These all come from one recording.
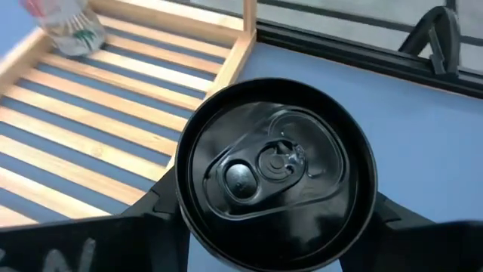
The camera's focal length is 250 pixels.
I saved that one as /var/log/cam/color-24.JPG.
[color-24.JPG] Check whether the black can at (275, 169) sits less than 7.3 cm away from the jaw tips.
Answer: yes
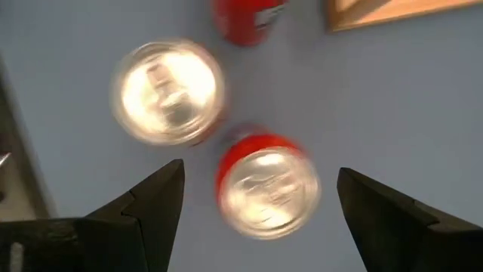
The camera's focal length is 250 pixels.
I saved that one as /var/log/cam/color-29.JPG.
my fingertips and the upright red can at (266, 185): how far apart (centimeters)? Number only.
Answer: 3.6
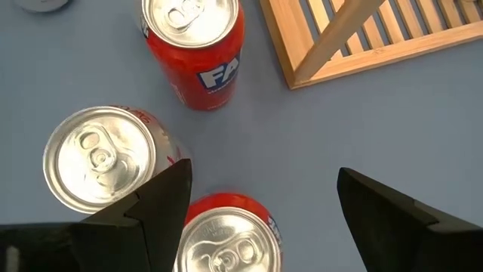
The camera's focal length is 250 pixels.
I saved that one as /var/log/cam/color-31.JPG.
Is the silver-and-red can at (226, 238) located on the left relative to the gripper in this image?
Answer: yes
